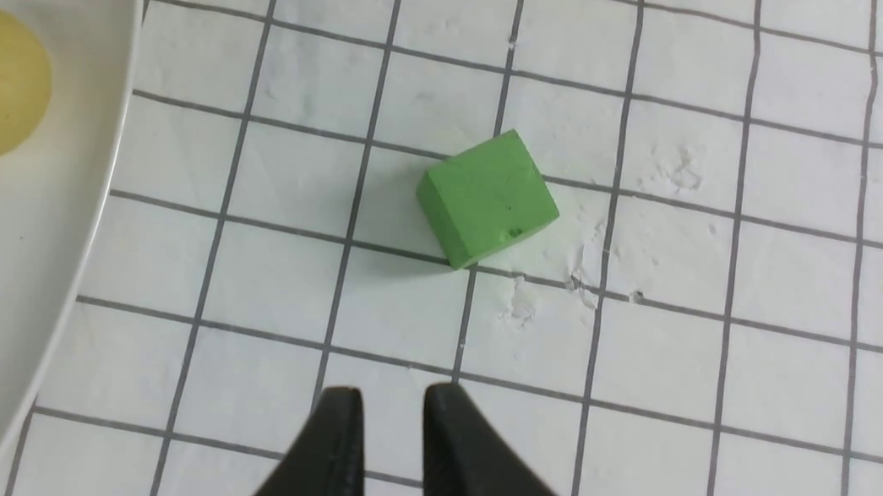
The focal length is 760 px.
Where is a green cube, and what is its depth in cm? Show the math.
Position in the image: (482, 192)
Opposite edges: (431, 225), (539, 173)
Size in the image = sqrt((539 - 431)^2 + (225 - 173)^2) = 120 px
Real size: about 4.2 cm
Distance from the camera = focal length * real size / size in the image = 760 * 4.2 / 120 = 26.6 cm
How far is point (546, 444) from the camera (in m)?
0.274
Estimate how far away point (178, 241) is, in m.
0.284
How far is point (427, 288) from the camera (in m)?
0.284
